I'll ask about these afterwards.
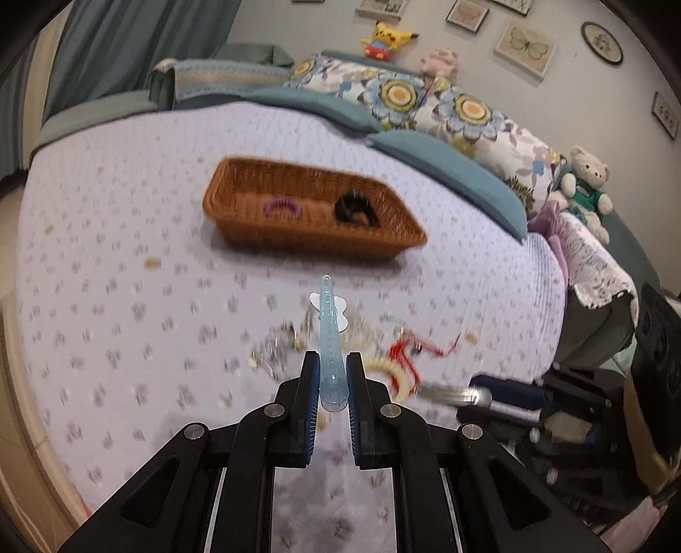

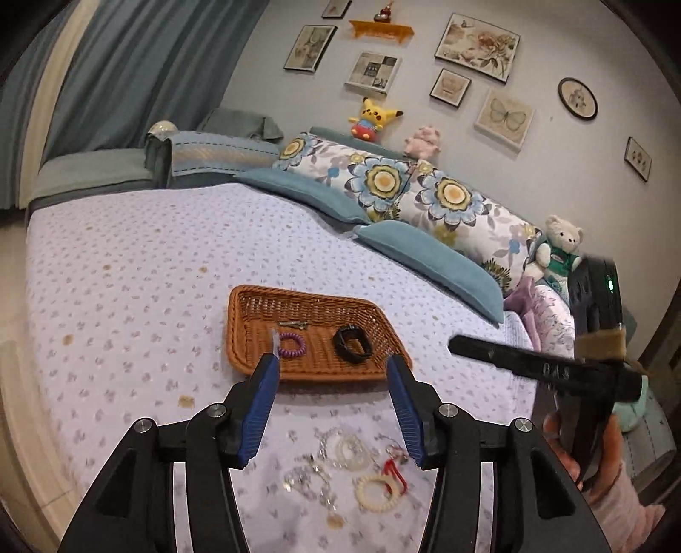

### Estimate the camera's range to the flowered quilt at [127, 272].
40 cm

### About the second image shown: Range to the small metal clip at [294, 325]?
47 cm

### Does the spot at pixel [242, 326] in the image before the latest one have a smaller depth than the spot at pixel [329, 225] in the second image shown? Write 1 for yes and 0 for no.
1

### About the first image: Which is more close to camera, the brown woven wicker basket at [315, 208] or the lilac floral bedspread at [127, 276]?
The lilac floral bedspread

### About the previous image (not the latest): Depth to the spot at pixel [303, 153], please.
63 cm

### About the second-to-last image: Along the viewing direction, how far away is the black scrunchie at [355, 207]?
39 cm

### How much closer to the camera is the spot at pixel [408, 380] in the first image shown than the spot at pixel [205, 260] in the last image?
32 cm

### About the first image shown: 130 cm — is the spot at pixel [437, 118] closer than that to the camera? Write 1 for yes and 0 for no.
1

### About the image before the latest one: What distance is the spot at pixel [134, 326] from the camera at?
18 cm

